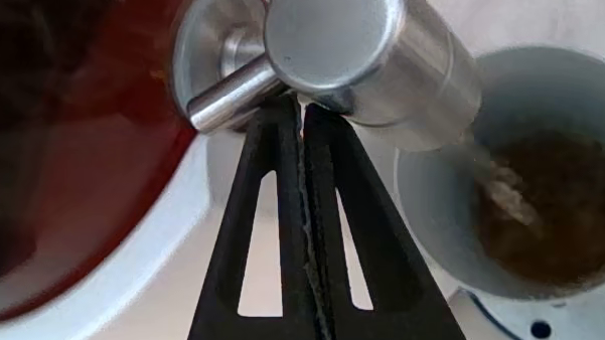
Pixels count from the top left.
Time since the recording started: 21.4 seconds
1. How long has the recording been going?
21.4 seconds
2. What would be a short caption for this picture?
Gripper at a metal tap
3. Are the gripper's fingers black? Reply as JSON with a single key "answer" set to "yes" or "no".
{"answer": "yes"}
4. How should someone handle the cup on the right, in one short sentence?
Keep it upright and move it slowly so the liquid inside doesn't spill.
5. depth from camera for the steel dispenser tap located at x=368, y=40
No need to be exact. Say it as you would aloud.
Ten centimetres.
